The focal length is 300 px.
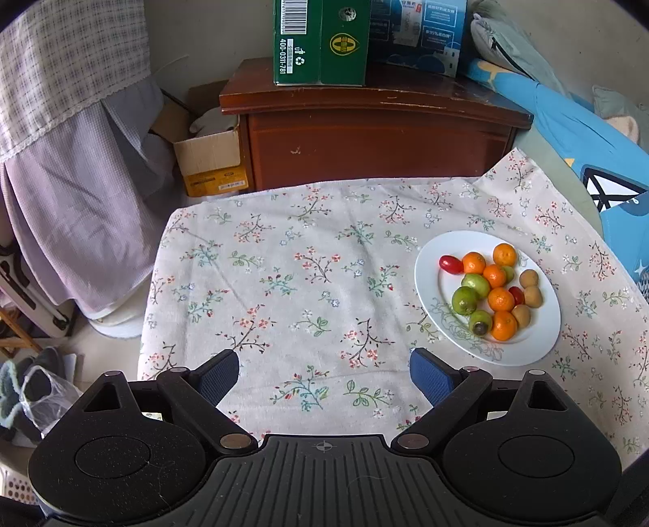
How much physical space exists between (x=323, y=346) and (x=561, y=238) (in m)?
0.400

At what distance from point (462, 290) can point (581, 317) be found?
0.217 metres

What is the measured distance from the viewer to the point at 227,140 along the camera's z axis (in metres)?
0.491

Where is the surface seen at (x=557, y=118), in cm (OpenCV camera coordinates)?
(36.7, -25.5, 31.9)

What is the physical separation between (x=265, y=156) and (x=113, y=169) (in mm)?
268

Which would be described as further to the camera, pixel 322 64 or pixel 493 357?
pixel 322 64

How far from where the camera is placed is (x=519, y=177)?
1.372ft

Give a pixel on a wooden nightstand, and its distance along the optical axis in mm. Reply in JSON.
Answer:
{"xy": [377, 134], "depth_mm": 402}

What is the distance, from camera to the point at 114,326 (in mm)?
606

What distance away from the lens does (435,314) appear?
0.301 m

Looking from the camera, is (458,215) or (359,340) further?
(458,215)

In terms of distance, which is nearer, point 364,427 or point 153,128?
point 364,427

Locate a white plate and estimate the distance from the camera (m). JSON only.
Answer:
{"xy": [531, 349], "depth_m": 0.273}

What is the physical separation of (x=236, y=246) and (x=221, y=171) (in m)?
0.253

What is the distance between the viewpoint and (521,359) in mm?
264

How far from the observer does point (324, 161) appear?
0.428 m

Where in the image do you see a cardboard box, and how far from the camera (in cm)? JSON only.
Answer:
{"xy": [210, 158], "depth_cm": 50.7}

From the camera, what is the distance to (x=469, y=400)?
0.074m

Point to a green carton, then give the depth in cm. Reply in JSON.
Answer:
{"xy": [320, 41], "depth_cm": 27.9}

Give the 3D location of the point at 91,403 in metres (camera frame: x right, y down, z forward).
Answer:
(-0.068, 0.036, 0.063)

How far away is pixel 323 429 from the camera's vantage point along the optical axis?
23.9 centimetres
